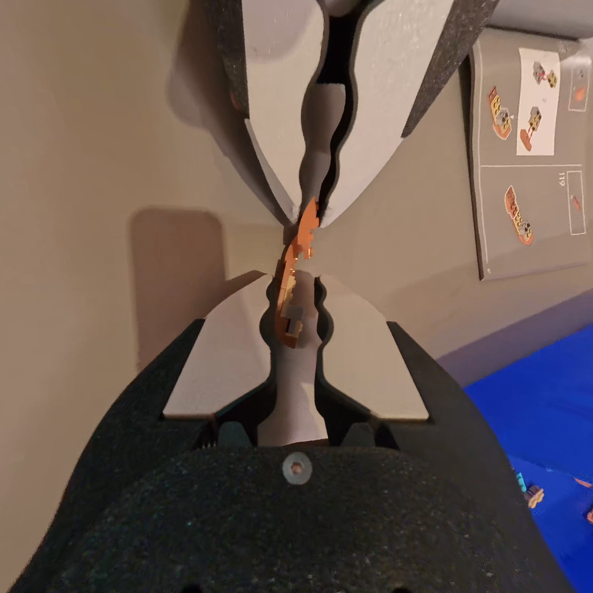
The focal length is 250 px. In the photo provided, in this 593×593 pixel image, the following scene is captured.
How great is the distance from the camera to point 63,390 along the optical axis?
0.129m

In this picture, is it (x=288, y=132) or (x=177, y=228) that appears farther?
(x=177, y=228)

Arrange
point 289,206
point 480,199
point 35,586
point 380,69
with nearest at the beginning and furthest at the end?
point 35,586, point 380,69, point 289,206, point 480,199

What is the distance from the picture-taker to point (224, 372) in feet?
0.242

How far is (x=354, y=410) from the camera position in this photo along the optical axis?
6.6cm

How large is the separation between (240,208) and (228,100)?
6.3 cm

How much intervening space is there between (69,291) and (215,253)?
75 millimetres

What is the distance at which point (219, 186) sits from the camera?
0.482ft

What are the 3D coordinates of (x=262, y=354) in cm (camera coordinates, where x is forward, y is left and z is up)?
(8.0, 1.1, -1.9)

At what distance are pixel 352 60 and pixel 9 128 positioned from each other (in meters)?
0.163

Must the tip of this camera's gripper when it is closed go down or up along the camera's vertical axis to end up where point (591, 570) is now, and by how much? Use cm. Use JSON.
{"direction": "down", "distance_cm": 24.0}

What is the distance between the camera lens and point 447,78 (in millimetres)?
89

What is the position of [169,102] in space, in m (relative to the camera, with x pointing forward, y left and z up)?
(0.139, 0.071, 0.109)

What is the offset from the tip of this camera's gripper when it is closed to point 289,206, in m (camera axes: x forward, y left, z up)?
(-0.015, 0.003, 0.037)

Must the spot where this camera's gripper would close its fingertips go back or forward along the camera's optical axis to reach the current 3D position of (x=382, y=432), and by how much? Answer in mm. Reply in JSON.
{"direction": "back", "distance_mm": 81}

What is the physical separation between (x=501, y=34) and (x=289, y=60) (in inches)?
8.55

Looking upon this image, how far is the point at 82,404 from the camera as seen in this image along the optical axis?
13.1 cm

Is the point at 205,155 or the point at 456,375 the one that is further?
the point at 456,375

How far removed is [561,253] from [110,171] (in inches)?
13.44

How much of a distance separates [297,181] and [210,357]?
0.087m

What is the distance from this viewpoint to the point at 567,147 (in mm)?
213

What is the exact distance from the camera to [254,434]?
0.496ft

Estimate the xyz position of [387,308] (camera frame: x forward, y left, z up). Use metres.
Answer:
(0.176, -0.064, -0.008)

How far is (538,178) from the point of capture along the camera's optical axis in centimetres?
20.6

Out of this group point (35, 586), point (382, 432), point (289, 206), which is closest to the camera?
point (35, 586)

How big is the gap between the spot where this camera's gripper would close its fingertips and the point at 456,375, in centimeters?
15.1

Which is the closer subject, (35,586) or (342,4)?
(35,586)
